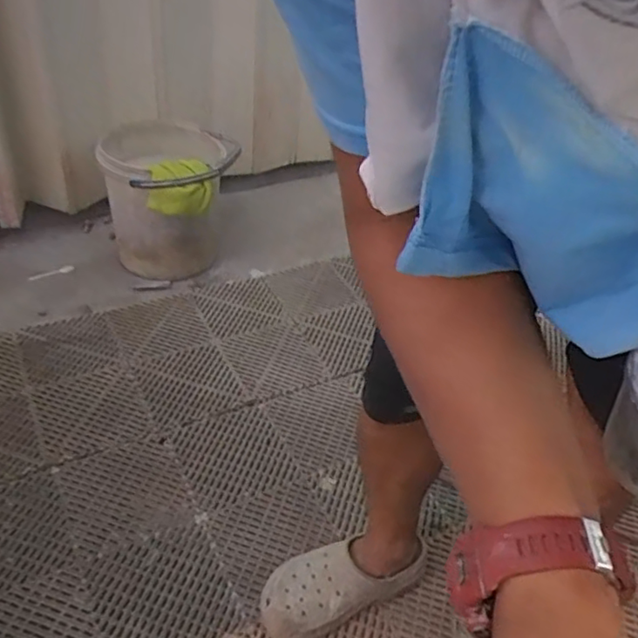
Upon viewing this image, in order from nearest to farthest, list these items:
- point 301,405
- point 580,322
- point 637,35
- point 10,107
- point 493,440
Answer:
point 637,35 → point 493,440 → point 580,322 → point 301,405 → point 10,107

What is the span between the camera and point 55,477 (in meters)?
1.076

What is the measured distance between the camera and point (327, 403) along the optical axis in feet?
4.239

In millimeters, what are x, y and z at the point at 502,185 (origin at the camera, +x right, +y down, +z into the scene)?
(76, -56, 254)

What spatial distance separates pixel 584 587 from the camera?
0.774 ft

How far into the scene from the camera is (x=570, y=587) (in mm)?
236

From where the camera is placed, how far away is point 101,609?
91.6cm

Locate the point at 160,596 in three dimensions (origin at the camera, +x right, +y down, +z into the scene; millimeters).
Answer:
(-245, 429, 946)

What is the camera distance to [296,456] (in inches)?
46.37

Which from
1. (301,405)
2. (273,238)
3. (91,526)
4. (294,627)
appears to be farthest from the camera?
(273,238)

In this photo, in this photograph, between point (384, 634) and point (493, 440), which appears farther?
point (384, 634)

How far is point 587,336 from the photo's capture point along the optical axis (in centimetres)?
31.9

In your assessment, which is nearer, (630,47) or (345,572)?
(630,47)

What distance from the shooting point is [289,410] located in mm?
1270

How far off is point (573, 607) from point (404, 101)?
8.13 inches

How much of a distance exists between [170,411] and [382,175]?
103.5cm

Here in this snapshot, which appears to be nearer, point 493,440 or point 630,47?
point 630,47

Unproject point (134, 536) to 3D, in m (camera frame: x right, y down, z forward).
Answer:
(-0.306, 0.361, 1.014)

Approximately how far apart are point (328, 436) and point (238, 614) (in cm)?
38.5

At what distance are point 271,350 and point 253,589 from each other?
0.558 m

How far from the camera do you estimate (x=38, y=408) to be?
1191 mm

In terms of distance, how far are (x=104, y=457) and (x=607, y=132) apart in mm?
1075

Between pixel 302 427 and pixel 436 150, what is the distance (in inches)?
40.96
